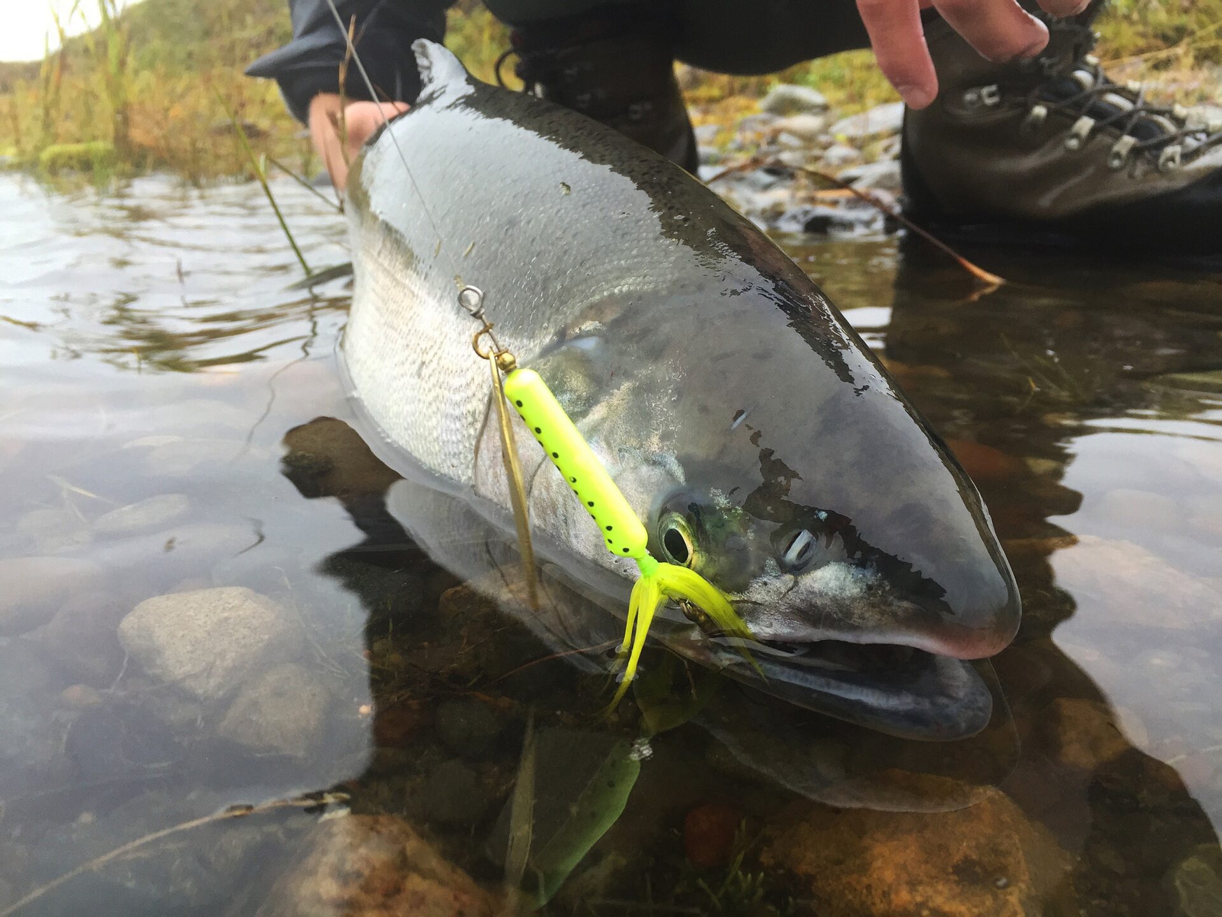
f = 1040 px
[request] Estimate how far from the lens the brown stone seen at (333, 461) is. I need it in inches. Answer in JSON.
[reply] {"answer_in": 21.6}
